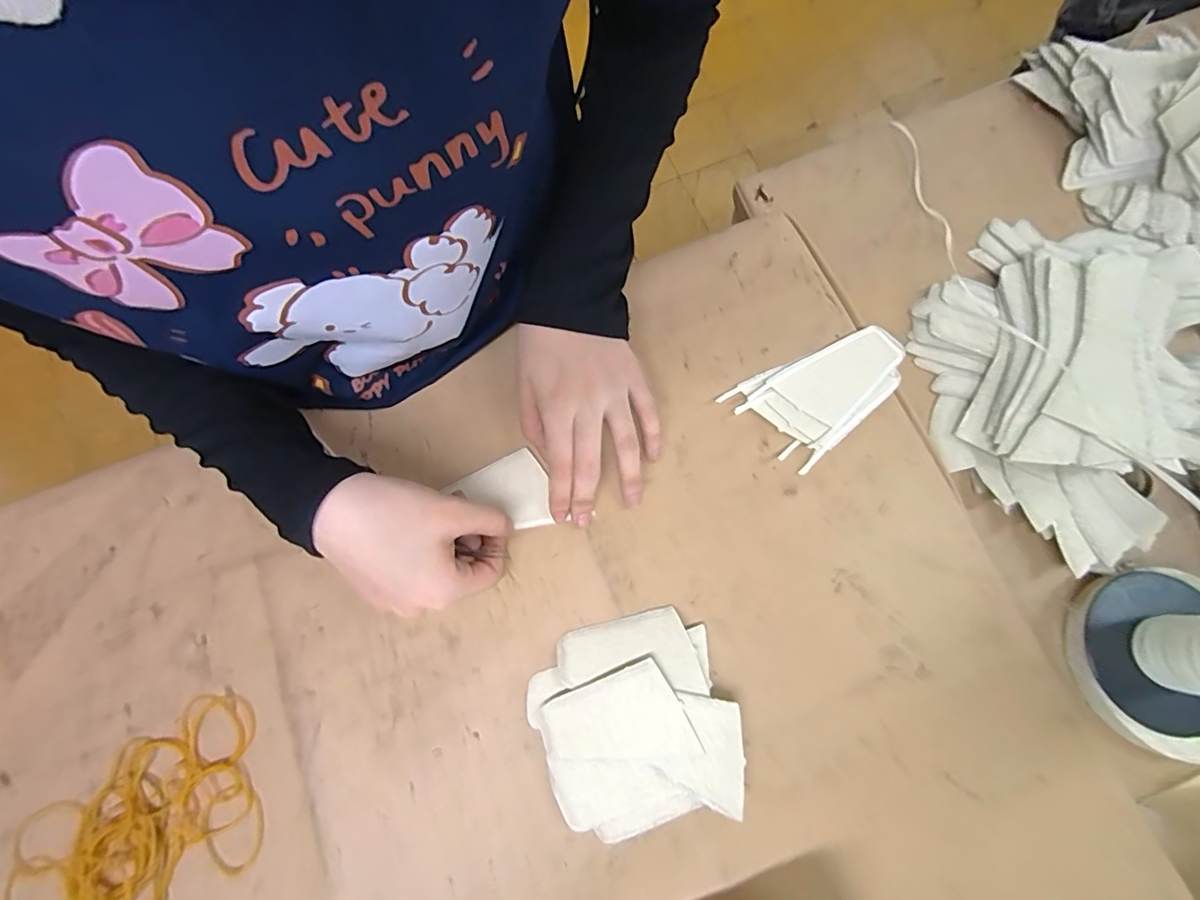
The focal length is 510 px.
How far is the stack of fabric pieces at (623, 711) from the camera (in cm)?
31.0
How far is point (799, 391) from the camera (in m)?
0.357
